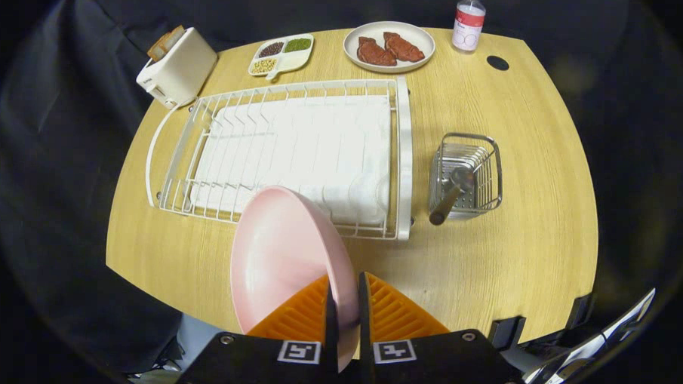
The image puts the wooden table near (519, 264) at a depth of 27.6 centimetres.
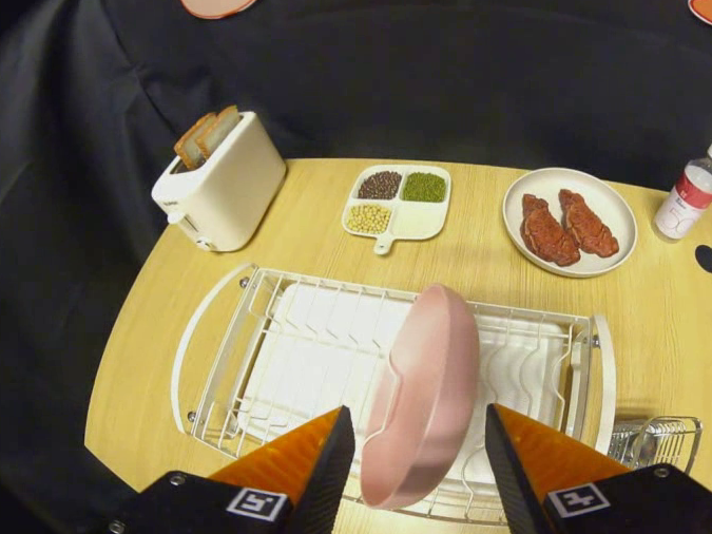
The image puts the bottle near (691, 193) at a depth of 26.7 centimetres.
